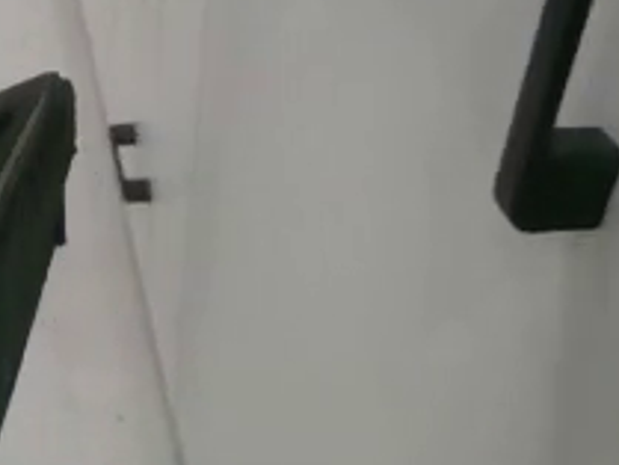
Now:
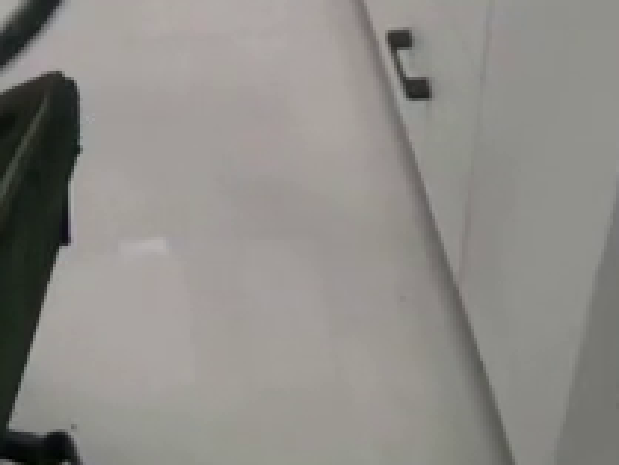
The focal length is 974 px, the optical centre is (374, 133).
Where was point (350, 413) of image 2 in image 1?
out of view
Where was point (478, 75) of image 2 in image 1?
[190, 178]
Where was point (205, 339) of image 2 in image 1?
out of view
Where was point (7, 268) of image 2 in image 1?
on the gripper
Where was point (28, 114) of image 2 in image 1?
on the gripper
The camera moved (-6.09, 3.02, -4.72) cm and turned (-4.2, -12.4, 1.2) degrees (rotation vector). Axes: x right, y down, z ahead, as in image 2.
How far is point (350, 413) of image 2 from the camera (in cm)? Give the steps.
Same point in image 1: out of view, so can't triangulate
Depth by eye ≈ 83.9 cm
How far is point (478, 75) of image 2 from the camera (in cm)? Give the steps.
Same point in image 1: (190, 178)
Lens distortion: small
Corrected for the turn = (190, 178) rotated by (4.2, 12.4, -1.2) degrees = (403, 108)
Shift in x = 403 - 478 = -75 px
Pixels from centre = 403 - 374 = 29 px
Depth = (focal length × move right - pixels from centre × move ahead) / shift = (974 × (-6.09) - 29 × (-4.72)) / (-75) = (-5931.66 - (-136.88)) / (-75) = -5794.78 / (-75) = 77.3 cm
